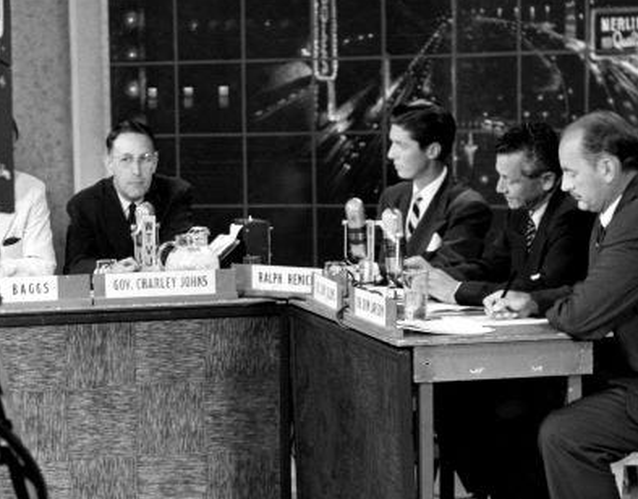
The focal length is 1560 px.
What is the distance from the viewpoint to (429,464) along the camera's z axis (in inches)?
174

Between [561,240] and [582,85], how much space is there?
6.15 ft

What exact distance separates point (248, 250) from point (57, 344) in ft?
2.62

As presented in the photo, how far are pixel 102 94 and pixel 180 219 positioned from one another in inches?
53.5

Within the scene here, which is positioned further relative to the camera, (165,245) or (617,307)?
(165,245)

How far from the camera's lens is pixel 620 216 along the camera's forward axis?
183 inches

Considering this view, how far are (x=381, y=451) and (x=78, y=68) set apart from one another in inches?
121

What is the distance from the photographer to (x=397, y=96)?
23.6ft

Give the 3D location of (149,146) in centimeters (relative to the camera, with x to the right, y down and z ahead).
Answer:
(-64, -39, 586)

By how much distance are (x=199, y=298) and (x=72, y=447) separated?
0.68 meters

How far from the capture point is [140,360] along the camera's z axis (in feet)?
17.6

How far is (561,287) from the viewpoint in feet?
17.2

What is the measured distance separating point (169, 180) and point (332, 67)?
4.86 feet

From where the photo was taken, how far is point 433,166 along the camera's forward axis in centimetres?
584

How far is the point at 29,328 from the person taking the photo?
209 inches

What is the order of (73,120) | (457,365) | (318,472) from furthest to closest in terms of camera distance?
(73,120), (318,472), (457,365)

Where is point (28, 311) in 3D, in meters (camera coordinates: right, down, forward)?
(-1.00, 0.21, 5.28)

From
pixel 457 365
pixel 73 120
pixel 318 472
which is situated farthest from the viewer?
pixel 73 120

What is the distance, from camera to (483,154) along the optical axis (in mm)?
7123

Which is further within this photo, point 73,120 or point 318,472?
point 73,120

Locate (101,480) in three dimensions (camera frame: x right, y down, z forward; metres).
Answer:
(-0.76, 0.81, 5.39)

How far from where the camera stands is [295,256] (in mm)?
7294

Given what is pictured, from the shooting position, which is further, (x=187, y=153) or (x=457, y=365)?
(x=187, y=153)
